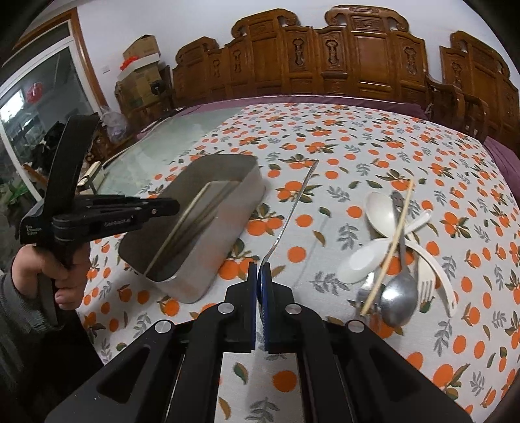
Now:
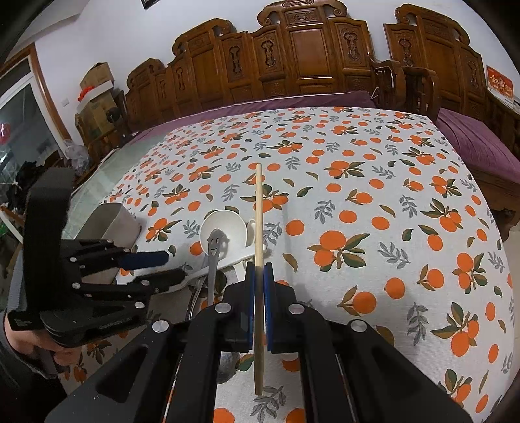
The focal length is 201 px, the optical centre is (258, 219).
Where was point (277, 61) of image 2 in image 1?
[340, 60]
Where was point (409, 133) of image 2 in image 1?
[470, 152]
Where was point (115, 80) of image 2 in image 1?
[161, 54]
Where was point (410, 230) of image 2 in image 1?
[485, 220]
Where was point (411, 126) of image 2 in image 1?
[471, 147]
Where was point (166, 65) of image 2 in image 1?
[222, 46]
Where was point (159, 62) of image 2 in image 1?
[214, 42]
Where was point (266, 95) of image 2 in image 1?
[325, 91]
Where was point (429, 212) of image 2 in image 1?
[492, 212]
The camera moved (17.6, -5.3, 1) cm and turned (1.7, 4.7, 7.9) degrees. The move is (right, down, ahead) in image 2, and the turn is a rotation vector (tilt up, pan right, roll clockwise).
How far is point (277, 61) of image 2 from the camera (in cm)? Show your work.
In image 1: (340, 60)
Lens distortion: too large to triangulate
Estimated depth ≈ 89.0 cm
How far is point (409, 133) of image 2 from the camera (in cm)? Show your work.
In image 1: (470, 152)
Lens distortion: too large to triangulate
Estimated depth ≈ 29.9 cm
